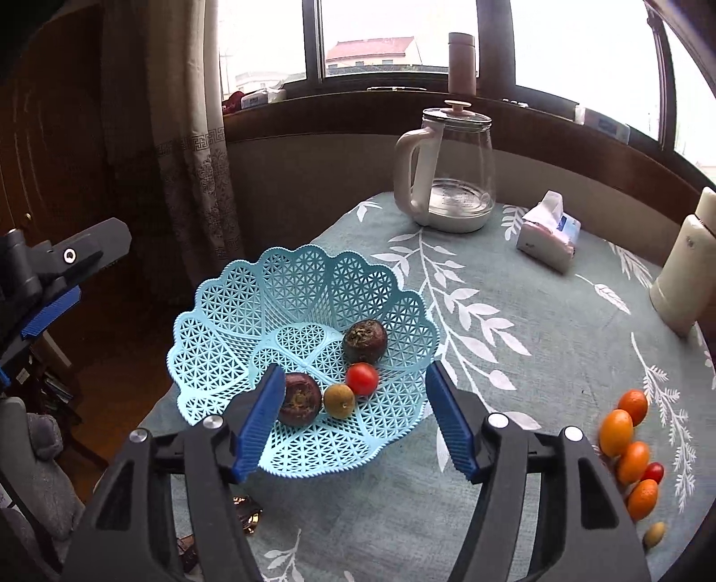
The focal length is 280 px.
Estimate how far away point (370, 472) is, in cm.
17.0
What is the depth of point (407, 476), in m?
0.167
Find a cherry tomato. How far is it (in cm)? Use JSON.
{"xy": [362, 378], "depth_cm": 21.0}
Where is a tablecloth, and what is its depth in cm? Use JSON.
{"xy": [514, 313], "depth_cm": 27.6}
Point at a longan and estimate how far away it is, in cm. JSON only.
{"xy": [339, 400], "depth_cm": 19.5}
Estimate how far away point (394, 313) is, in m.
0.253
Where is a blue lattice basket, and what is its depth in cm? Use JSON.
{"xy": [251, 313], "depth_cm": 25.6}
